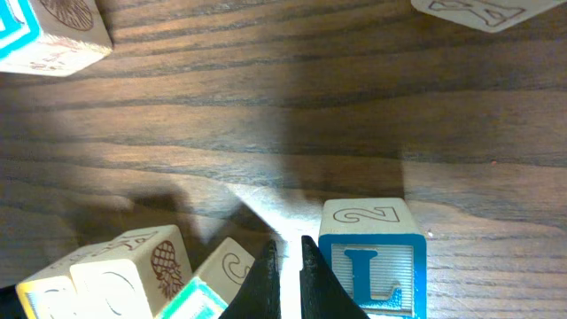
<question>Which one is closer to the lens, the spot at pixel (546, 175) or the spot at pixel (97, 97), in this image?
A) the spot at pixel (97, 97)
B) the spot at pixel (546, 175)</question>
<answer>B</answer>
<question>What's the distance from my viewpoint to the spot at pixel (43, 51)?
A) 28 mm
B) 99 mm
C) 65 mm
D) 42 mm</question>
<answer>B</answer>
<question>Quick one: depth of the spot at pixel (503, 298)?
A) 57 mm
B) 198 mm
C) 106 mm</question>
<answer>C</answer>
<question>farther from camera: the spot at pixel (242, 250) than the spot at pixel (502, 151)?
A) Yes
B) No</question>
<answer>A</answer>
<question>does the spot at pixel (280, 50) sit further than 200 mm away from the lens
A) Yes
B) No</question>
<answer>B</answer>
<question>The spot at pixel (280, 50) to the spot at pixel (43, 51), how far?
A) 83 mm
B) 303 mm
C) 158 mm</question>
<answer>A</answer>
